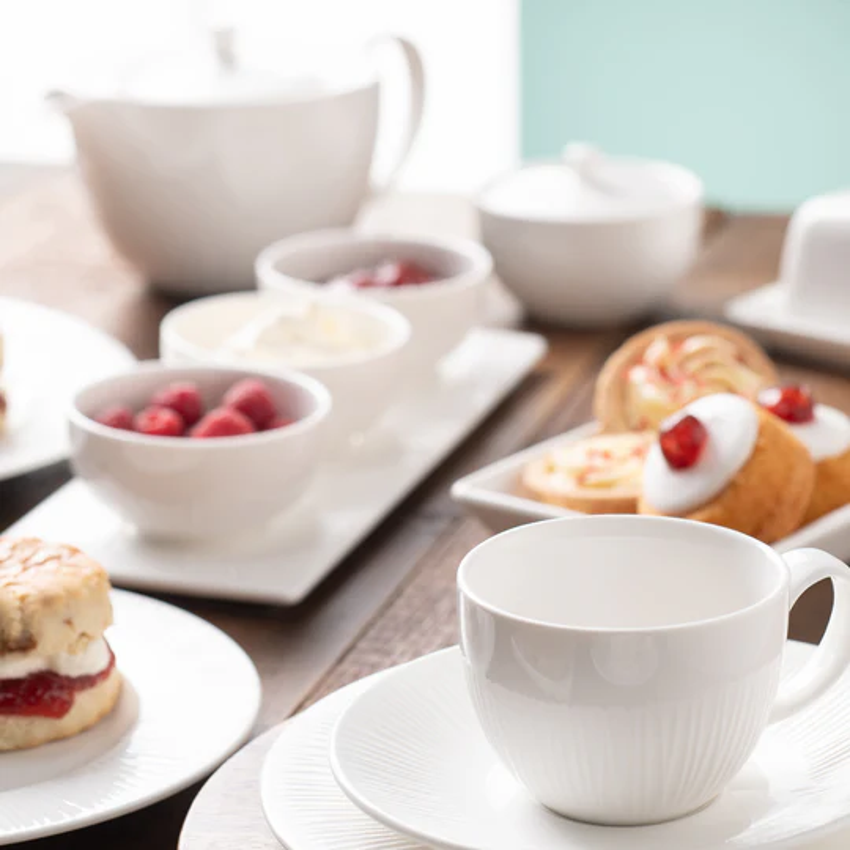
1. What is the depth value of the bowl of raspberries seen at (199, 446) (meters)? No need to be exact.
0.93m
2. Compute the real length of the bowl of raspberries seen at (199, 446). [meters] No need to be exact.
0.10m
3. What is the true length of the bowl of clotted cream seen at (301, 347), not its size in pixels (meters)? No need to be exact.
0.11m
4. From the image, estimate how long the teapot lid seen at (224, 77) really is. [meters] No need to be exact.
0.12m
5. Distance, the bowl of raspberries seen at (199, 446) to the teapot lid seen at (224, 77) (meters)? No need to be exact.
0.38m
